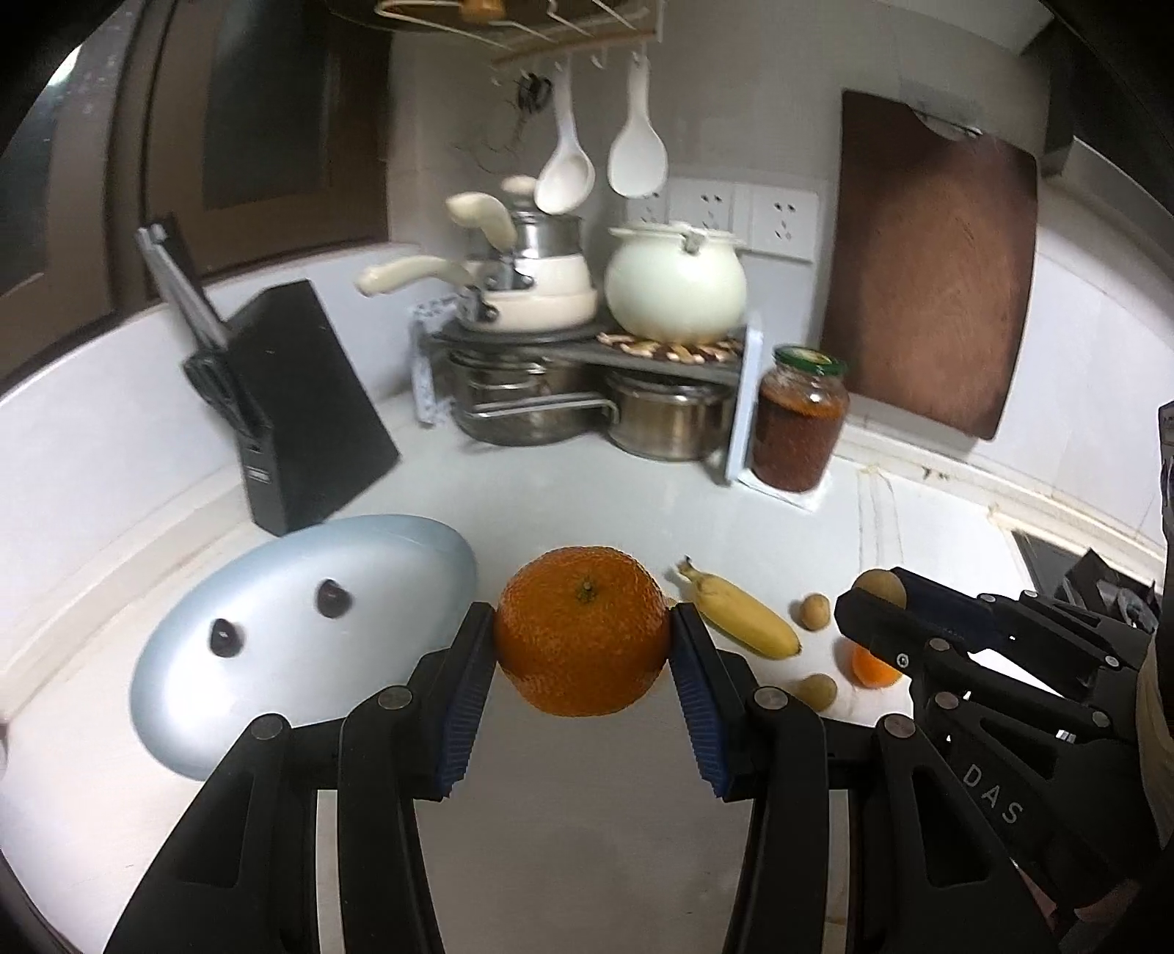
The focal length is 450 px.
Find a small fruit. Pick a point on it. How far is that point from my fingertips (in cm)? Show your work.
Where the fingertips would meet: pixel (580, 616), depth ≈ 13.1 cm
Small fruit: pixel (580, 624), depth ≈ 9.9 cm
Ahead = object depth − fingertip depth = 9.9 − 13.1 = -3.2 cm
Right of the fingertips ≈ 0.0 cm
Down from the fingertips ≈ -0.6 cm
Straight-line distance = √(ahead² + right² + down²) = √((-3.2)² + 0.0² + (-0.6)²) = 3.3 cm
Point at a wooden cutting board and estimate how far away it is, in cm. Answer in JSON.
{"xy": [915, 329], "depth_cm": 39.4}
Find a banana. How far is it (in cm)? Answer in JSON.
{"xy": [723, 604], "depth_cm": 29.7}
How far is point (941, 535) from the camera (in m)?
0.390
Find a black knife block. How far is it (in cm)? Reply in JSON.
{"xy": [312, 439], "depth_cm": 36.3}
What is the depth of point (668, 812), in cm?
19.5
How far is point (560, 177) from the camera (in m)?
0.414
